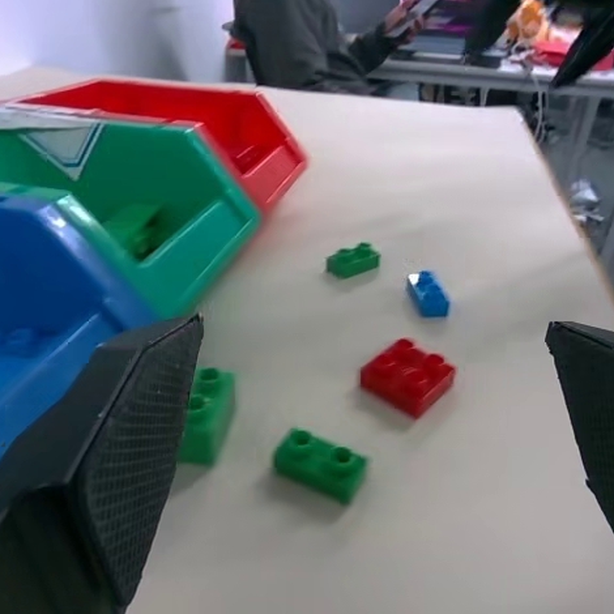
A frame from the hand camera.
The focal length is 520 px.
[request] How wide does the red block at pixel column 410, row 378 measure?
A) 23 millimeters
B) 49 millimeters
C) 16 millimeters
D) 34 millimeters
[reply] D
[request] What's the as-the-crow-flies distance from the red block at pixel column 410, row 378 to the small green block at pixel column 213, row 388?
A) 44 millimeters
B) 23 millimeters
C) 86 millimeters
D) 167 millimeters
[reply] C
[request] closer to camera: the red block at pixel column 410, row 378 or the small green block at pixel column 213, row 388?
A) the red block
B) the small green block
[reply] B
